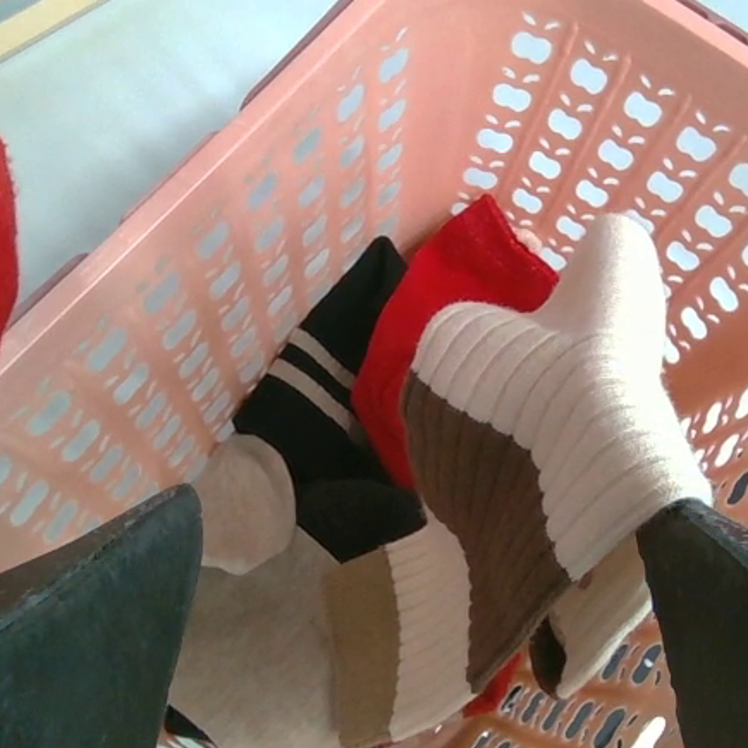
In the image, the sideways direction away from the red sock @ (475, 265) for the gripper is left.
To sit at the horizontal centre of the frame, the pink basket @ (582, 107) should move left.
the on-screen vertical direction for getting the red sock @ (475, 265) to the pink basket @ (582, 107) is up
